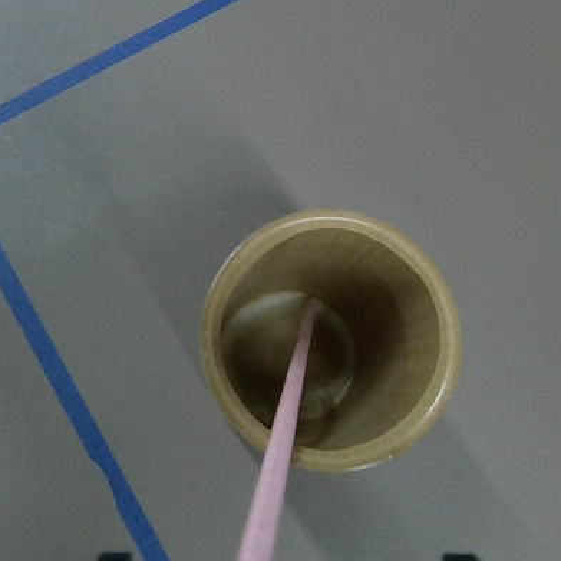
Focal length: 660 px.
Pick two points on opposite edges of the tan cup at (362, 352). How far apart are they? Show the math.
True size ≈ 8.0 cm
Edge pixels: (211, 289), (452, 390)
Apparent size = √((452 − 211)² + (390 − 289)²) = 261 px
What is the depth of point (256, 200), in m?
0.349
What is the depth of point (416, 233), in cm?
34.7
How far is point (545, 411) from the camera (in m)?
0.326
